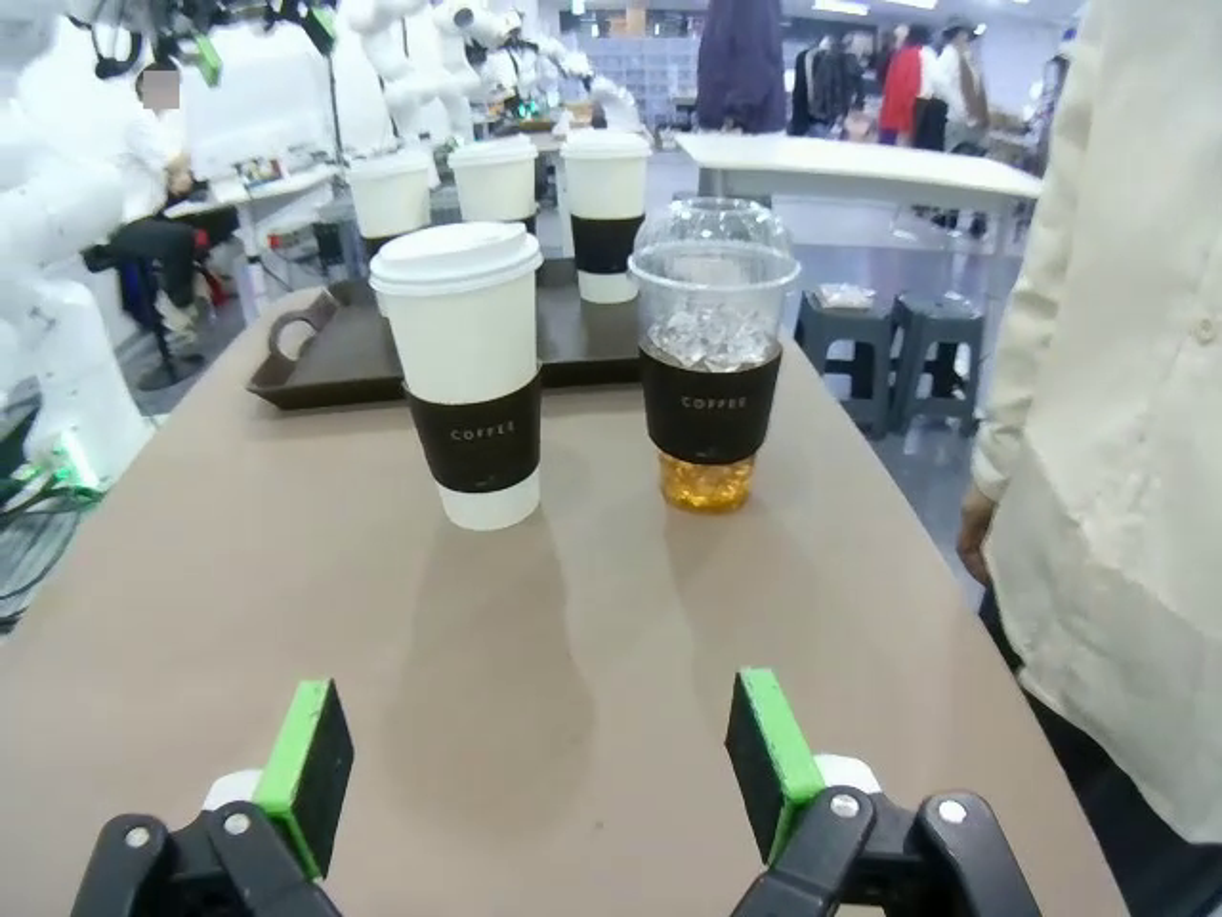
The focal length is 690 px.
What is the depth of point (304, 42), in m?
2.008
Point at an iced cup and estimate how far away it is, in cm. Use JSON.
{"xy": [711, 352], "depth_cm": 35.0}
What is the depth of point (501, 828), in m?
0.247
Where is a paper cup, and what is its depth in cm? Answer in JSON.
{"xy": [461, 373], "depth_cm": 34.1}
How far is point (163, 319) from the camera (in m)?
2.679
